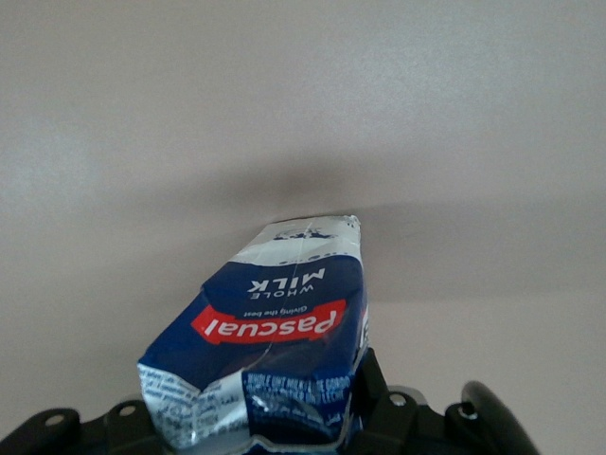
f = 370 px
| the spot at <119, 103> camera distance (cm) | 28.3 |
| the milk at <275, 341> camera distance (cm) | 11.3 |
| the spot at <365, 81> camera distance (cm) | 26.0 |
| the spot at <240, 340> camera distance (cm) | 11.5 |
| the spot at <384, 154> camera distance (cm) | 27.1 |
